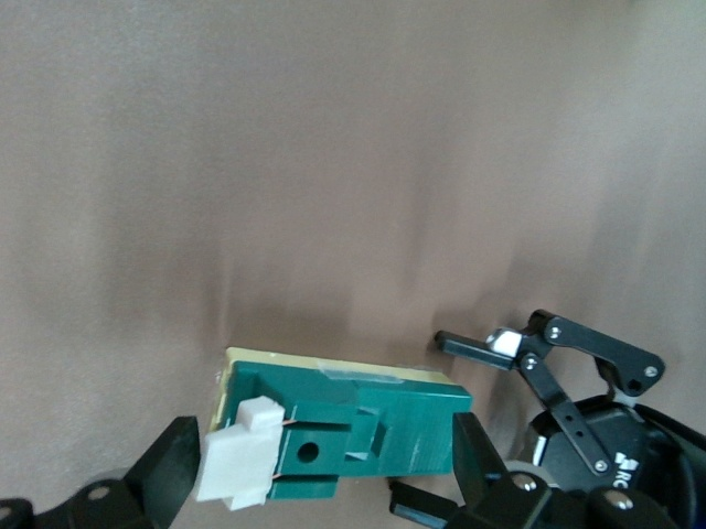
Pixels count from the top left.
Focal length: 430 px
Lining my fingers up with the white lever takes a sideways move of 0.030 metres to the left.
Aligning the claw with the load switch in the tool frame takes 0.010 metres to the right and 0.018 metres down.
The axial distance from the jaws to the load switch is 0.017 metres.
To line the gripper up with the white lever in its own frame, it must move 0.004 metres down.
